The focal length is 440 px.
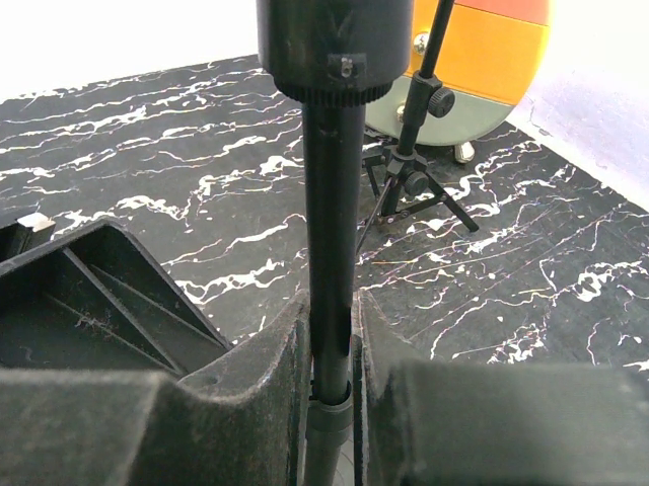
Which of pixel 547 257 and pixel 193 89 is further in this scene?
pixel 193 89

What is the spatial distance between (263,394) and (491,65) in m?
0.449

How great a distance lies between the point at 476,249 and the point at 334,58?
392 mm

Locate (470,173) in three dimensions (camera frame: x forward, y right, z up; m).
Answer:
(0.518, 0.175, 0.083)

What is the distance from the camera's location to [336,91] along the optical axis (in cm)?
7.1

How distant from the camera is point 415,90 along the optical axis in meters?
0.326

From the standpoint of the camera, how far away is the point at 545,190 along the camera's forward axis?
1.667 ft

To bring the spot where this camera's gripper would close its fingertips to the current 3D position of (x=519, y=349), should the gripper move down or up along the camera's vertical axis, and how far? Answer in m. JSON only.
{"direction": "down", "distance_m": 0.069}

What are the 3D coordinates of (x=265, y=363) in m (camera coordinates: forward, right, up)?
(0.083, -0.011, -0.023)

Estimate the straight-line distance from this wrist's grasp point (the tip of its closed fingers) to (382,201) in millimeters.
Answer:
275

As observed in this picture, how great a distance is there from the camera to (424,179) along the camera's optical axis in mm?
366

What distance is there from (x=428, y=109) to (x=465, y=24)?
0.492 feet

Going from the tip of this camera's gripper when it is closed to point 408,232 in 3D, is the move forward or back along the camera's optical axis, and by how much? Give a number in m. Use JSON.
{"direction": "forward", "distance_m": 0.288}

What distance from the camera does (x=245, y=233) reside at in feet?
1.373

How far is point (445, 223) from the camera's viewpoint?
45.2 centimetres

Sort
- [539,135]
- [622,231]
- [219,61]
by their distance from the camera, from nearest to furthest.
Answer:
[622,231] → [539,135] → [219,61]

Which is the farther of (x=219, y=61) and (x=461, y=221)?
(x=219, y=61)

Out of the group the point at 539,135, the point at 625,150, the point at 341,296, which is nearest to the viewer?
the point at 341,296

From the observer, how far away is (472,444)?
0.030m

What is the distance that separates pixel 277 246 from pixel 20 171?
26.9 cm

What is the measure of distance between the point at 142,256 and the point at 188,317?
0.024 metres

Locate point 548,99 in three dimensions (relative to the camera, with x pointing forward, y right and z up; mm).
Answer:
(584, 308, 198)

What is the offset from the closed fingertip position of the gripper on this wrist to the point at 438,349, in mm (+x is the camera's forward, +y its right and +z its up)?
(197, 89, -67)

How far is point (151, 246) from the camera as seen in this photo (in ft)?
1.301

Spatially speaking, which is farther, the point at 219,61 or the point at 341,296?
the point at 219,61

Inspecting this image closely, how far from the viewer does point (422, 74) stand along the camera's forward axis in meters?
0.321

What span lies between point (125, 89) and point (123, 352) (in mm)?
537
